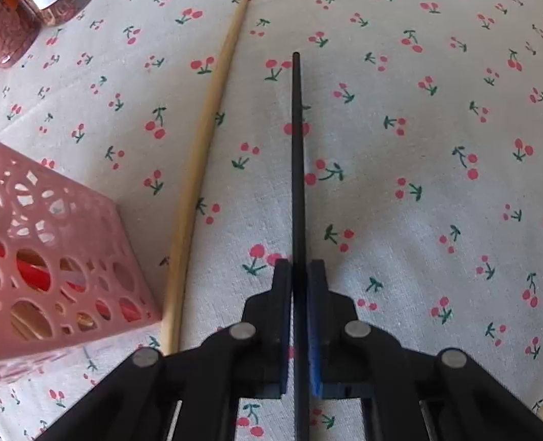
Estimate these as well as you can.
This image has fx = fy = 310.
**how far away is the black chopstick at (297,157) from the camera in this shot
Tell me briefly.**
Depth: 13.6 cm.

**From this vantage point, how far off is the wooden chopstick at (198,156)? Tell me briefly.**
14.2 cm from the camera.

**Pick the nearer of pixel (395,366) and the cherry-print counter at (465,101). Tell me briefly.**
Pixel (395,366), I think.

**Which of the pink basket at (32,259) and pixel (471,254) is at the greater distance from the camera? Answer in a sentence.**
It's pixel (471,254).

